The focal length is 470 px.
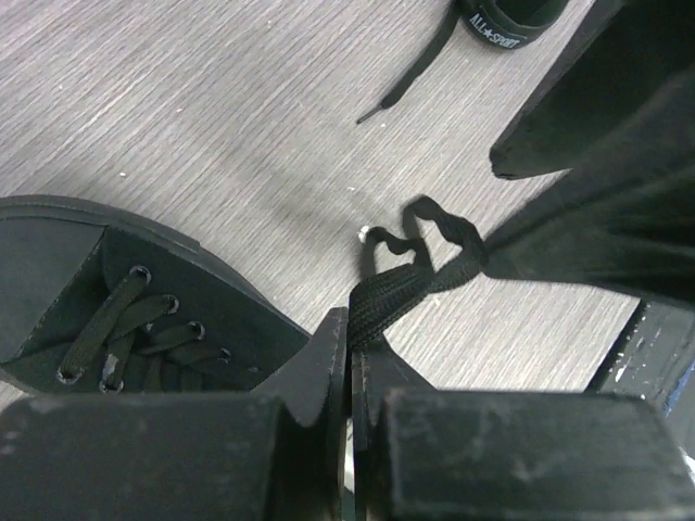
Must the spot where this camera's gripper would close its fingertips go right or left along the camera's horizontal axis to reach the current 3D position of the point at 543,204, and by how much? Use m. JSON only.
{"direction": "right", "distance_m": 0.045}

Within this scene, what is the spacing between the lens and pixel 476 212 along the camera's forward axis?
11.94 inches

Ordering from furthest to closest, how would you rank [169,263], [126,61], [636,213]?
[126,61] → [169,263] → [636,213]

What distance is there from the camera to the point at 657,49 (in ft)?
0.338

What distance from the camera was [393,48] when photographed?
29.1cm

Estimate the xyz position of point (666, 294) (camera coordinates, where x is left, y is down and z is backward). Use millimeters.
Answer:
(-75, 8, -108)

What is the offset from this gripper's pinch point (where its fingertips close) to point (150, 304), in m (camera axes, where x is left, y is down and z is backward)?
(0.082, 0.000, -0.048)

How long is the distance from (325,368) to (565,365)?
277 millimetres

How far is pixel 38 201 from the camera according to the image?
0.193 m

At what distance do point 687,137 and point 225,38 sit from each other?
245 millimetres

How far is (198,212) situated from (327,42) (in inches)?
4.98

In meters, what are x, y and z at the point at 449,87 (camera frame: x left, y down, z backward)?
(-0.066, -0.112, -0.303)

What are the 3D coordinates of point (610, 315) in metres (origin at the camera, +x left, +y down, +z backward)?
(-0.191, 0.040, -0.335)

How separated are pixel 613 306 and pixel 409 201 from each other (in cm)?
17.6

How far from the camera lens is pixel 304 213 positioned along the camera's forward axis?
0.874 feet

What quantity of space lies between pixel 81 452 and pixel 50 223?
191mm

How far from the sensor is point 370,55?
28.6cm

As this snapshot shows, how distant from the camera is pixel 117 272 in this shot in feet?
0.644

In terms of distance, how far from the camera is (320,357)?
102mm

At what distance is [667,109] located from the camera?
0.252 ft

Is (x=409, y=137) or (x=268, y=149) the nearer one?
(x=268, y=149)

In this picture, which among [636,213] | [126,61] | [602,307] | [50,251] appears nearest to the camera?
[636,213]

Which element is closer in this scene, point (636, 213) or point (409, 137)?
point (636, 213)

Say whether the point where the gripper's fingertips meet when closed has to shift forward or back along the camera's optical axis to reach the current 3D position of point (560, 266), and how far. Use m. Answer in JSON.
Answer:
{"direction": "back", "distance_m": 0.028}

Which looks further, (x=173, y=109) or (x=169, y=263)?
(x=173, y=109)

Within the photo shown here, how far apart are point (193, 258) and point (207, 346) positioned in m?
0.042

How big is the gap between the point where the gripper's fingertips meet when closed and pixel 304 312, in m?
0.116
